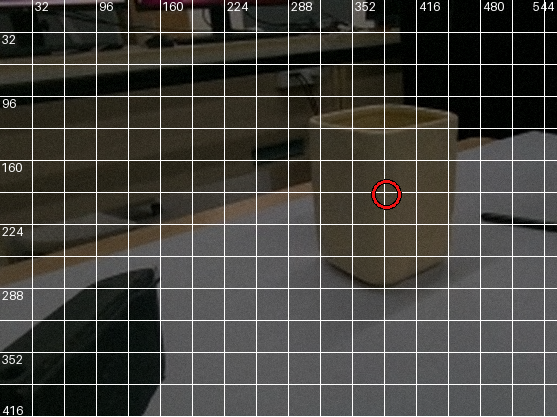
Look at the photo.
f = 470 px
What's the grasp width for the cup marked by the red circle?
0.098 meters.
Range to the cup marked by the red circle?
0.289 meters.
